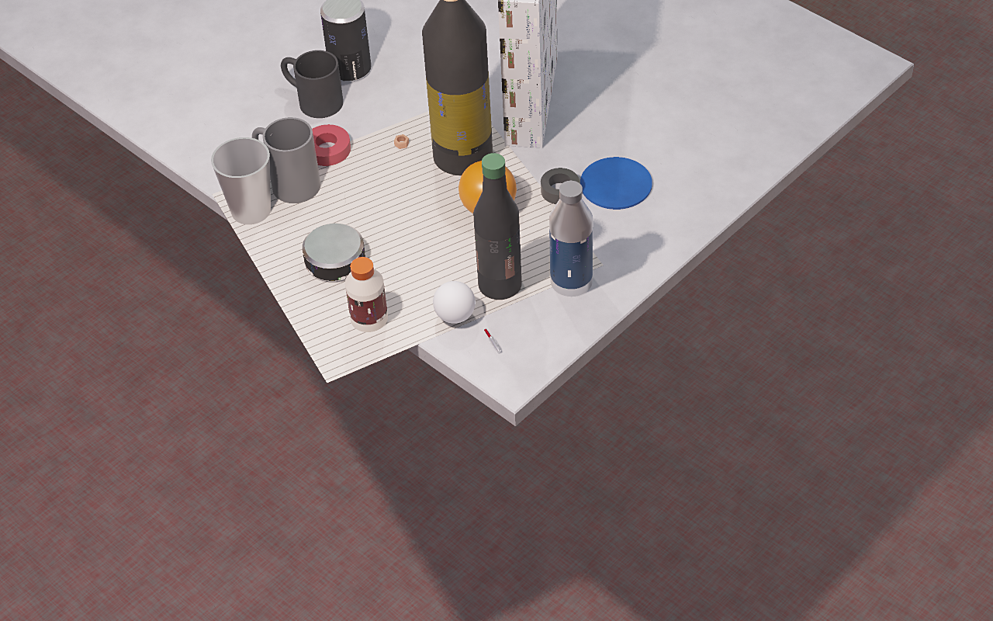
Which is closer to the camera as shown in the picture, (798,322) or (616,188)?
(616,188)

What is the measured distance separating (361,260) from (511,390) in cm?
26.0

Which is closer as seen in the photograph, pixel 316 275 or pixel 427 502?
pixel 316 275

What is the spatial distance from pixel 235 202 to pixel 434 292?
31.3cm

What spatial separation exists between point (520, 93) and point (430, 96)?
0.436ft

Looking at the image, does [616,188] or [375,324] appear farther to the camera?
[616,188]

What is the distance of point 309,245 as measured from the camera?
2.415 metres

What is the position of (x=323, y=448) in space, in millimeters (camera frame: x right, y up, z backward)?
(-320, -255, -3259)

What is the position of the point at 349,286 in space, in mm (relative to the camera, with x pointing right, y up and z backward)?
(-193, 32, -2305)

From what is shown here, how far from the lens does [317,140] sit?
258.9 centimetres

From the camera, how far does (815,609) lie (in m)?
2.993

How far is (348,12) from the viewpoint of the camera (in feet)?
8.561

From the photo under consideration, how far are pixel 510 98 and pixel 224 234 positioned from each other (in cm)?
127.3

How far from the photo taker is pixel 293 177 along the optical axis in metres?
2.481

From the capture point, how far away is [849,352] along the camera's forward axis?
132.44 inches

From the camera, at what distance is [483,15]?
2.784 metres

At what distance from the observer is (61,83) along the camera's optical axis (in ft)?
8.902
